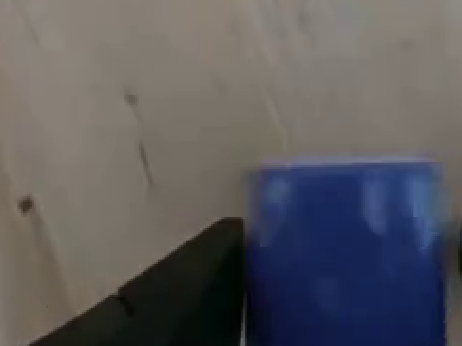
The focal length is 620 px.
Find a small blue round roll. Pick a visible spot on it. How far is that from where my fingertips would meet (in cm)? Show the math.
Where the fingertips would meet: at (353, 241), depth ≈ 10.9 cm
Small blue round roll: at (343, 265), depth ≈ 8.4 cm
Forward = object depth - fingertip depth = 8.4 - 10.9 = -2.5 cm
Right of the fingertips ≈ -0.4 cm
Down from the fingertips ≈ -0.1 cm
Straight-line distance = √(forward² + right² + down²) = √((-2.5)² + (-0.4)² + (-0.1)²) = 2.5 cm
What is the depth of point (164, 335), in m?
0.064
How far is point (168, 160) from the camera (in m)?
0.116
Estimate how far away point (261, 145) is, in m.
0.115
